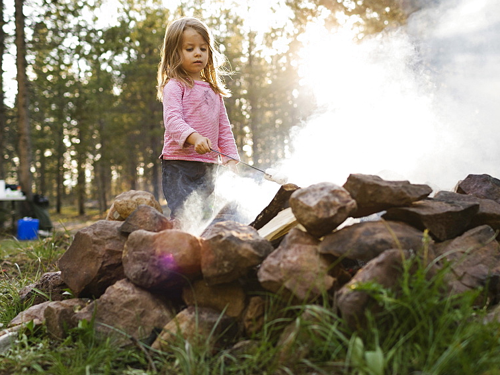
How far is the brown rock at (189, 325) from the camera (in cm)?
193.9
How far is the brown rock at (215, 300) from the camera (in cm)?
207.0
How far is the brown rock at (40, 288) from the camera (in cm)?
266.2
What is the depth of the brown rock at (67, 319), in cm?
212.5
